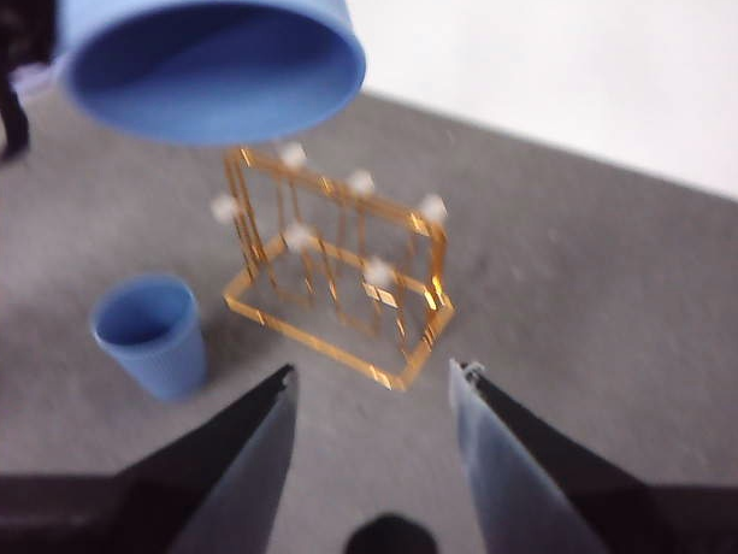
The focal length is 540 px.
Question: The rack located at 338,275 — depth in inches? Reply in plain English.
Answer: 24.9 in or so.

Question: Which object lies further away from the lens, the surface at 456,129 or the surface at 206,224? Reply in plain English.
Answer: That's the surface at 456,129.

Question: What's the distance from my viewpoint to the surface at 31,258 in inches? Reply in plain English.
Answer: Around 25.5 in.

